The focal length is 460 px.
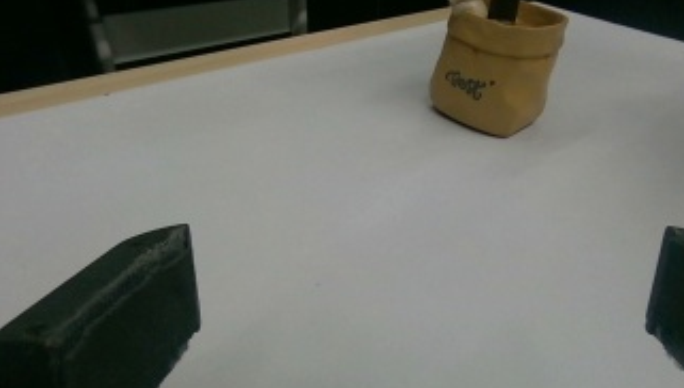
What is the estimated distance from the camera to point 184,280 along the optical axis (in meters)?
0.08

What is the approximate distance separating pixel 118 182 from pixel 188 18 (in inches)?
63.46

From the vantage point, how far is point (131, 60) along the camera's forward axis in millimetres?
1648

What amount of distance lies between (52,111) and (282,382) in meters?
0.27

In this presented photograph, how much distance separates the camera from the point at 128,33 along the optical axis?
63.10 inches

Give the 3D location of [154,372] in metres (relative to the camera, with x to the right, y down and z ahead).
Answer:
(-0.029, 0.027, 0.073)

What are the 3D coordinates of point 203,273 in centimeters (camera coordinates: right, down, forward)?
(-6.2, 3.6, 21.3)

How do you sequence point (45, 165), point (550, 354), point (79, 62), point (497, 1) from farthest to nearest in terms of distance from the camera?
point (79, 62) → point (497, 1) → point (45, 165) → point (550, 354)

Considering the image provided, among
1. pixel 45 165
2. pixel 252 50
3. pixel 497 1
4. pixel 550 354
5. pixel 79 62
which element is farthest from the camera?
pixel 79 62

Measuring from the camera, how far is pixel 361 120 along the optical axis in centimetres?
34.0

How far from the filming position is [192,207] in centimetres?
25.1

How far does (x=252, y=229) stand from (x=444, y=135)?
15.9 centimetres

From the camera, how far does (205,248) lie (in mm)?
226

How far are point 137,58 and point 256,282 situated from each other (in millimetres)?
1667

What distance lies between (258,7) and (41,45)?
81.0 cm

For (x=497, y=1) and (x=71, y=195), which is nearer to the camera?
(x=71, y=195)

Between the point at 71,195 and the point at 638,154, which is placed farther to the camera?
the point at 638,154

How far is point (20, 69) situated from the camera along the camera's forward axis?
1.28 metres

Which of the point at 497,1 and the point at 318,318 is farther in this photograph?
the point at 497,1

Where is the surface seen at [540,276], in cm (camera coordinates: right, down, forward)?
(9.6, 4.0, 21.5)

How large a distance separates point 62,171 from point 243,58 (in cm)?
26.7

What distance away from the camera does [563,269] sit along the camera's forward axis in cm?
21.9

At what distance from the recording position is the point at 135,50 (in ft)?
5.38
